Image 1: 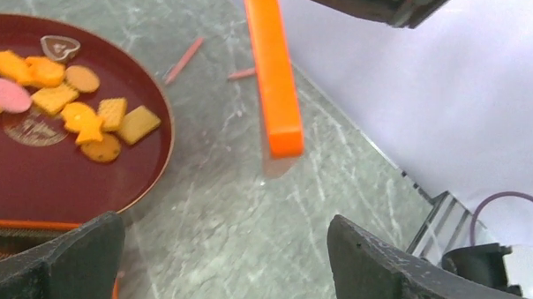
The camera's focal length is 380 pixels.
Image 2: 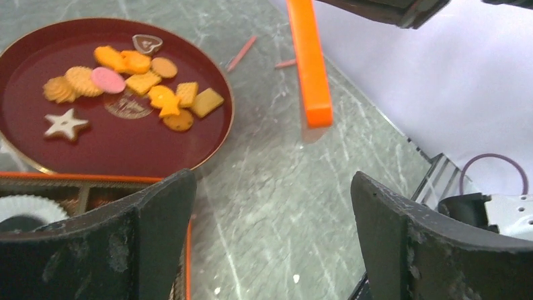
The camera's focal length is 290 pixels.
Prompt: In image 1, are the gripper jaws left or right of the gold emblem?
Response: right

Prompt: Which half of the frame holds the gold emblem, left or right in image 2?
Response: left

